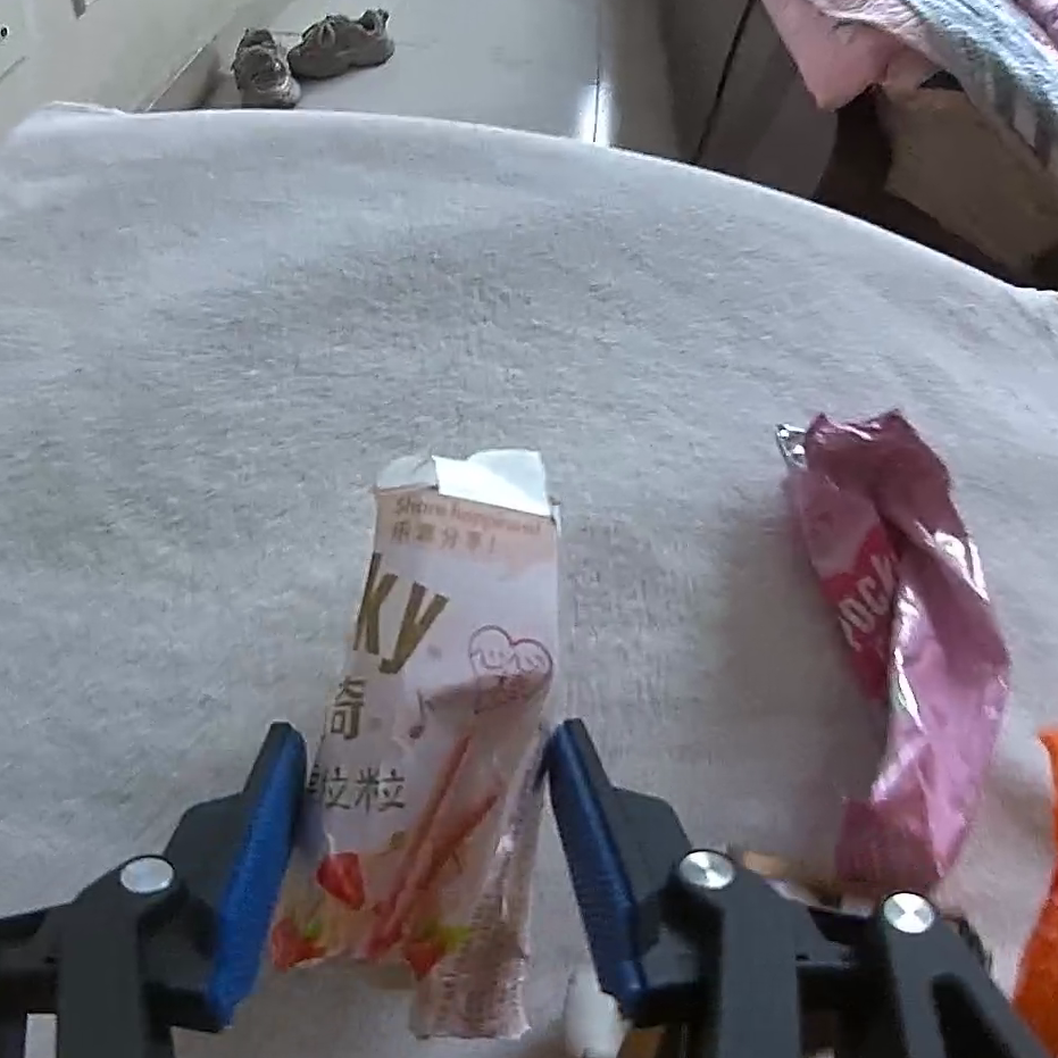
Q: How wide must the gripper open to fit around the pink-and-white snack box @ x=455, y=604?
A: 3.5 cm.
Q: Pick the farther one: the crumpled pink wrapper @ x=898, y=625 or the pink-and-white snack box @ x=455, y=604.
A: The crumpled pink wrapper.
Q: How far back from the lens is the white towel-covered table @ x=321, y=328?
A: 17.9 cm.
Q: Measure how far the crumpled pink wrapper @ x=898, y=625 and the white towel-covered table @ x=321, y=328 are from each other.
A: 16.6 cm.
